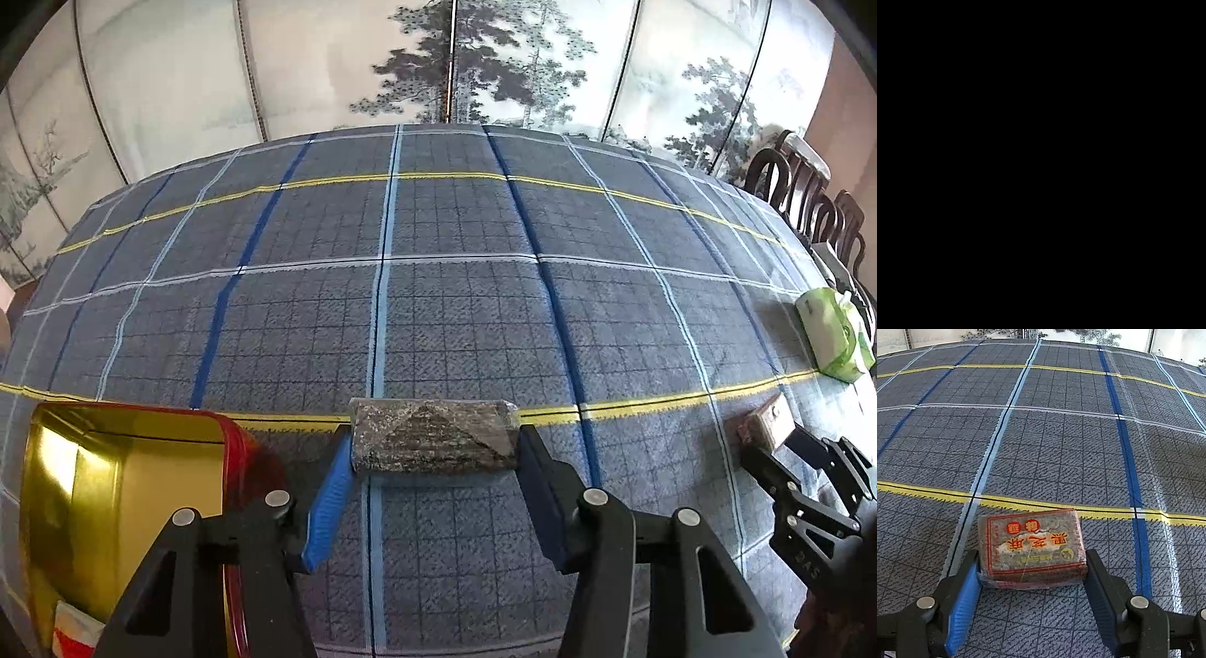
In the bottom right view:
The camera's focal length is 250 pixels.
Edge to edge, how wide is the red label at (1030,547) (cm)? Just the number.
4.8
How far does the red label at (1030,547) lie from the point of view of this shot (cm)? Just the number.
10.8
